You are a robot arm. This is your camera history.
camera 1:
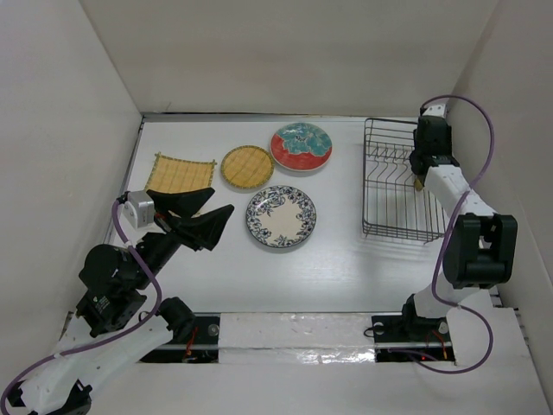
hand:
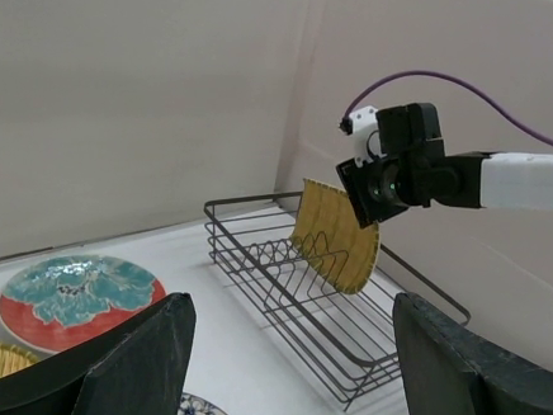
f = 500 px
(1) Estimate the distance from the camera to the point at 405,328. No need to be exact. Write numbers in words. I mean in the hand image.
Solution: Thirteen centimetres
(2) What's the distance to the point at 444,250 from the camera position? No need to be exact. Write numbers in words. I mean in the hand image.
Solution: Ninety-two centimetres
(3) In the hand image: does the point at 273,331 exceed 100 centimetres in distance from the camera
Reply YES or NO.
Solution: NO
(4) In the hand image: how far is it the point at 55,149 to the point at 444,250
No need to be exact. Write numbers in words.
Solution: Sixty-eight centimetres
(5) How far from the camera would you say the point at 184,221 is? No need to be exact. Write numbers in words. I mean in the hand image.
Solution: One hundred two centimetres
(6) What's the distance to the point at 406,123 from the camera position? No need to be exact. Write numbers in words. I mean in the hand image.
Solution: Fifty-eight centimetres
